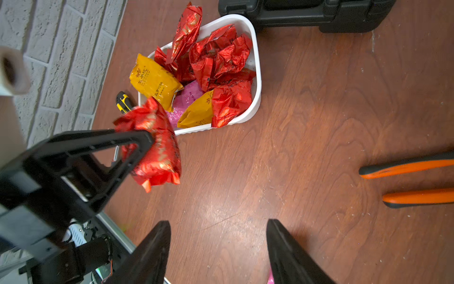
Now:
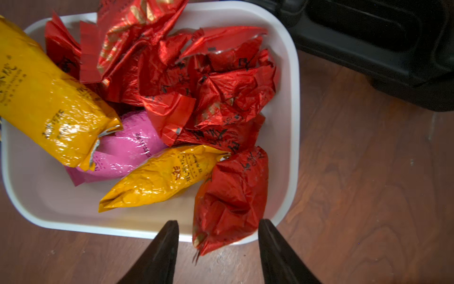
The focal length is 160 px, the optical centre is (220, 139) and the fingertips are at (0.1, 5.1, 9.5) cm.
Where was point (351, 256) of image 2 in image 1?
[329, 144]
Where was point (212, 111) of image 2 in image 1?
[220, 67]
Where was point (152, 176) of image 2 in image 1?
[196, 106]
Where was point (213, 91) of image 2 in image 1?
[220, 58]
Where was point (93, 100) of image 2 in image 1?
[172, 76]
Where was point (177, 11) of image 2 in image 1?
[198, 25]
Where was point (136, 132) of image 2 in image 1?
[189, 92]
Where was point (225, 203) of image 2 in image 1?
[223, 103]
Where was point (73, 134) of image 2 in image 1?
[165, 91]
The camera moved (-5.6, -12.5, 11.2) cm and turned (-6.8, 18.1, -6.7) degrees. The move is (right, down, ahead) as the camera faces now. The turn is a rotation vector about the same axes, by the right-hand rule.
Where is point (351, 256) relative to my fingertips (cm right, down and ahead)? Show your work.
In image 1: (329, 144)
Lens distortion: small
Corrected for the turn = (329, 144) rotated by (6.8, -18.1, 6.7) degrees = (266, 134)
Disparity in y = 134 - 256 = -122 px
Pixels from centre = 134 - 139 = -5 px
Depth = (focal length × move down - pixels from centre × move ahead) / disparity = (160 × (-12.5) - (-5) × 11.2) / (-122) = (-2000 - (-56)) / (-122) = -1944 / (-122) = 15.9 cm
Right of the camera ≈ 13.2 cm
Down from the camera ≈ 10.9 cm
Offset = (right, down, depth) - fingertips = (13.2, 10.9, 15.9) - (0.1, 5.1, 9.5) = (13.1, 5.8, 6.4) cm
Between the fingers? no
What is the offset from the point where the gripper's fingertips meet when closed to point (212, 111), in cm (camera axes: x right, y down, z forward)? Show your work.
In image 1: (220, 67)
Lens distortion: small, but non-square pixels can throw off triangulation
Depth ≈ 12.5 cm
Right of the camera = (x - centre x) × depth / focal length = (212 - 220) × 12.5 / 160 = -0.6 cm
Down from the camera = (y - centre y) × depth / focal length = (111 - 139) × 12.5 / 160 = -2.2 cm
Offset = (right, down, depth) - fingertips = (-0.6, -2.2, 12.5) - (0.1, 5.1, 9.5) = (-0.7, -7.3, 3.0) cm
Between the fingers? no
